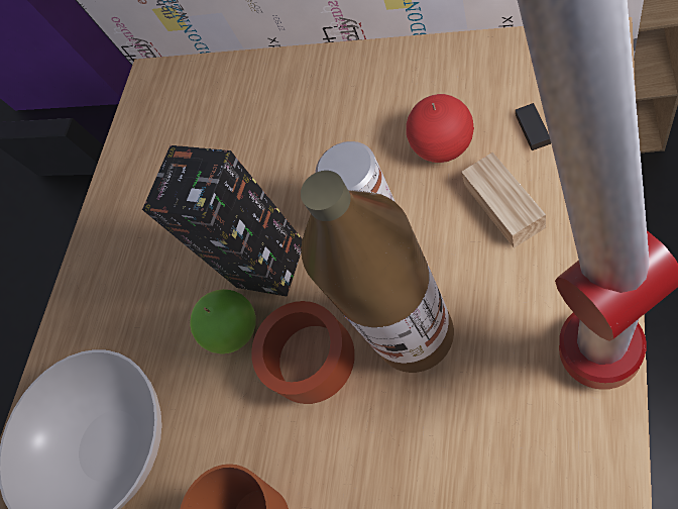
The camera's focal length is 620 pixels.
the bottle near (x=374, y=272) camera distance - 0.448 m
the spot at pixel (x=141, y=244) distance from viewpoint - 0.844 m
the block near (x=503, y=200) distance from viewpoint - 0.674 m
the spot at pixel (x=66, y=404) distance to camera - 0.749 m
